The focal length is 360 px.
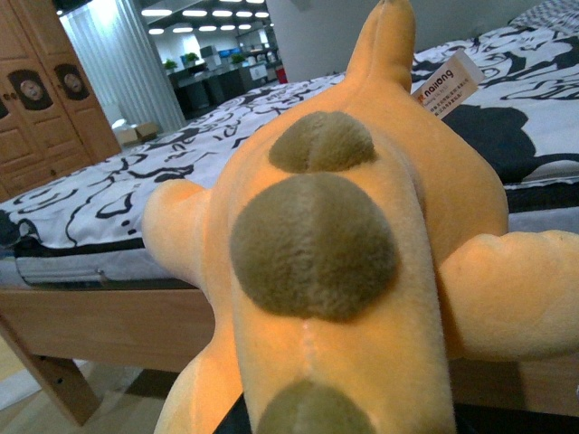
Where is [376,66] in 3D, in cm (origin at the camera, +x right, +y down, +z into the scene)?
(3.8, -6.8, 15.7)

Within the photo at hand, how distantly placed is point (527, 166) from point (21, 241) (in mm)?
727

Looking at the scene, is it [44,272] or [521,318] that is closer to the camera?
[521,318]

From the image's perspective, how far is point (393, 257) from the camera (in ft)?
0.19

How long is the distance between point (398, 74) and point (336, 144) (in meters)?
0.12

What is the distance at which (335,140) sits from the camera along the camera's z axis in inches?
2.58

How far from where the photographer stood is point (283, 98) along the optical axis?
114.8cm

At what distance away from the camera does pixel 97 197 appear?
0.61m

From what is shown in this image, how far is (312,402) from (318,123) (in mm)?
47

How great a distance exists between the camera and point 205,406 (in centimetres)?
10.2

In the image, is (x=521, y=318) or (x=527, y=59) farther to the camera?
(x=527, y=59)

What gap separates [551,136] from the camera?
30.9cm

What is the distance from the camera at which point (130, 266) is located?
0.52m

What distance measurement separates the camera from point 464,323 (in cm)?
10.8

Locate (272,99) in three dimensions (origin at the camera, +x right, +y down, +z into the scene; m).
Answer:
(-0.057, -0.413, 1.214)

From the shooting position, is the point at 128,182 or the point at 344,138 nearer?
the point at 344,138

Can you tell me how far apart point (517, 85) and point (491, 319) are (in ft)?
1.59

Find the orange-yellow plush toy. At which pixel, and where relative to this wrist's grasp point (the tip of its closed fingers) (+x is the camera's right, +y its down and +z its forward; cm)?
(345, 272), offset (0.0, -1.5, -4.7)
